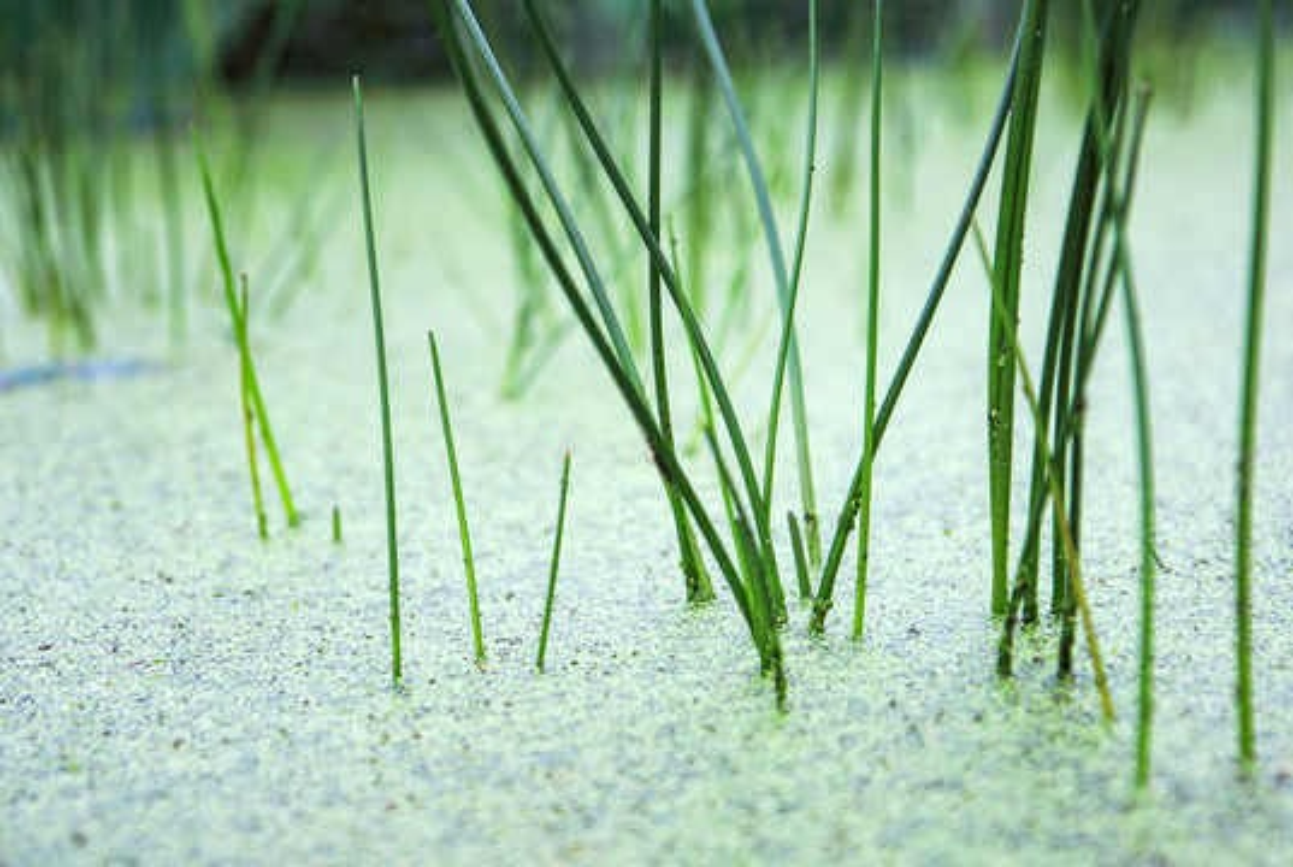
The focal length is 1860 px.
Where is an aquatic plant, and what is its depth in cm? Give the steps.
Location: (384, 388)
Endpoints: (355, 80), (398, 677)
Size in the image = √((398 - 355)² + (677 - 80)²) = 599 px
Actual size ≈ 32.0 cm
Distance = focal length · actual size / size in the image = 1860 · 32.0 / 599 = 99.4 cm
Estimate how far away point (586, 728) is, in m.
0.983
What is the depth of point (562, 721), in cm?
99.1
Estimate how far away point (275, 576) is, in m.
1.218
